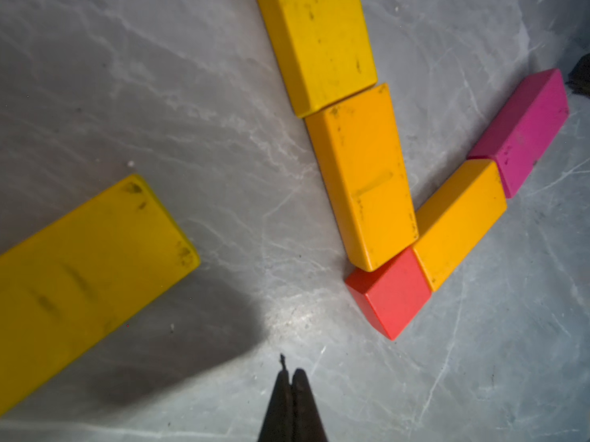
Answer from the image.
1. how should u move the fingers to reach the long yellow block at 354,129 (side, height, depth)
0.8 inches right, then 3.0 inches up, then 1.5 inches forward.
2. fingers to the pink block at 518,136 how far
Approx. 6.1 inches.
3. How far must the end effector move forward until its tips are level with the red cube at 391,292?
Approx. 1.2 inches.
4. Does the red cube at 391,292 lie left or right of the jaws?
Right.
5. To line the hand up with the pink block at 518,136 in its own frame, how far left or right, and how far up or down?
4.5 inches right, then 2.7 inches up.
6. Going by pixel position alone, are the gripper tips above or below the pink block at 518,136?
Below.
